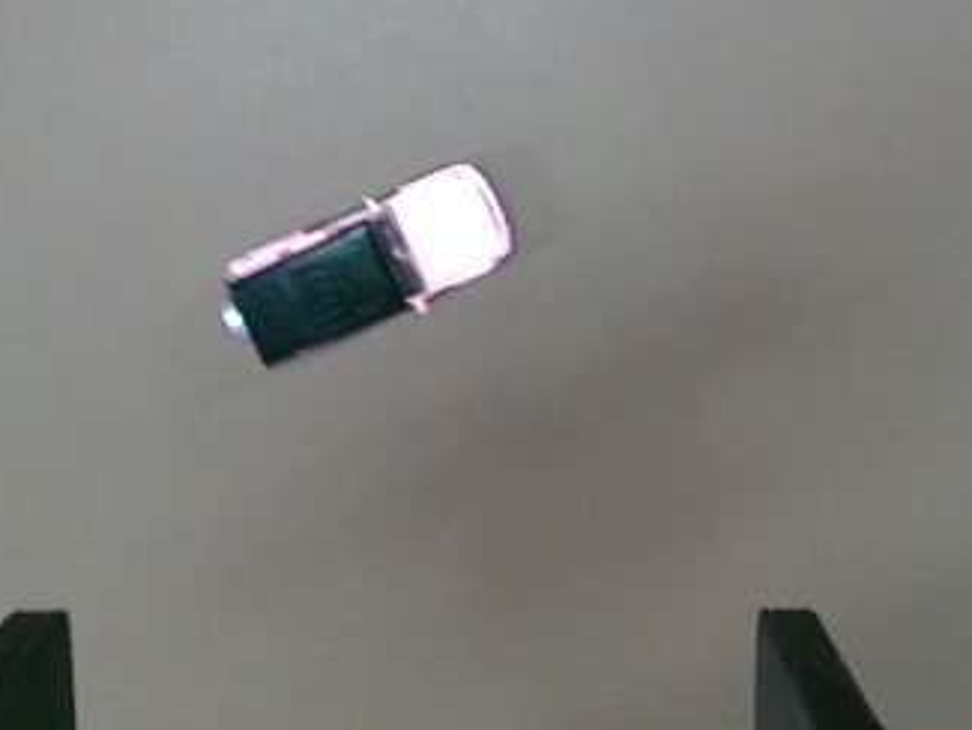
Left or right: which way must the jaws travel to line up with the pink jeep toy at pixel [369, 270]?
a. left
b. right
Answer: a. left
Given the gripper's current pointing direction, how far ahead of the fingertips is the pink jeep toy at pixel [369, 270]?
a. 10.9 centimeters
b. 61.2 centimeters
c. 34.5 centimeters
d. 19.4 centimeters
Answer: c. 34.5 centimeters
